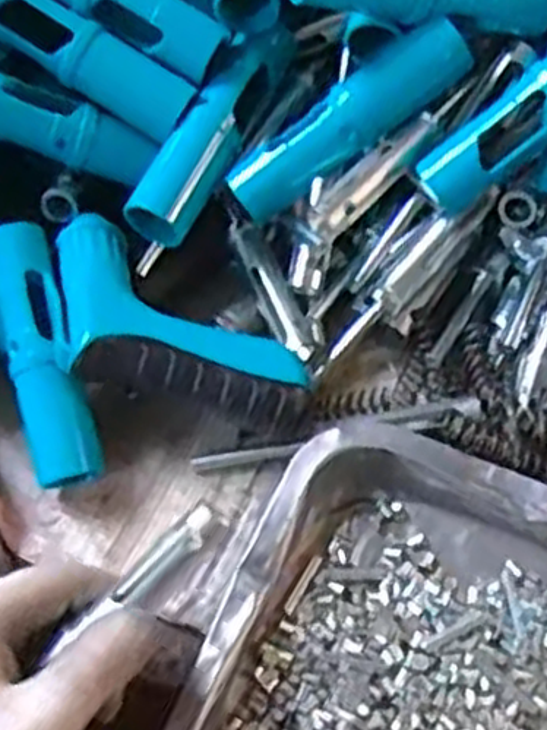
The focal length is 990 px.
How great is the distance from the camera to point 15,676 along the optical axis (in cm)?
33.9

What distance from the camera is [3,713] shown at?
329mm

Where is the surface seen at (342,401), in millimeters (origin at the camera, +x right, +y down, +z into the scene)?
(33, 18, 473)

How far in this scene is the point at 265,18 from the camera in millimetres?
472

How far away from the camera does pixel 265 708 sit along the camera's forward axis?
0.39 m

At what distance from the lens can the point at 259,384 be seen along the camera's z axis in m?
0.42

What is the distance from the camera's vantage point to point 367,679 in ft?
1.30

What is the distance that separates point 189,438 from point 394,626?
0.420ft

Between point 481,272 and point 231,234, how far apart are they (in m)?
0.12

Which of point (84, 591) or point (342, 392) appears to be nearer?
point (84, 591)

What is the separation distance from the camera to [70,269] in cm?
44.3

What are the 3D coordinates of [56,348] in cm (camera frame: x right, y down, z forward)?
(-9.5, -0.7, 42.9)

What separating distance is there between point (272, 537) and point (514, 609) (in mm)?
106

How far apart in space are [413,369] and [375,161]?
99 mm

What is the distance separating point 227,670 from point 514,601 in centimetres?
12.3

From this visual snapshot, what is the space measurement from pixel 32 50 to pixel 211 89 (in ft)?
0.27

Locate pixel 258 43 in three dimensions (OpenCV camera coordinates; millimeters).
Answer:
(-7, -151, 471)

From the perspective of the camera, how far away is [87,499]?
0.45 metres

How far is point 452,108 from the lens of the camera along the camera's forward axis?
467mm
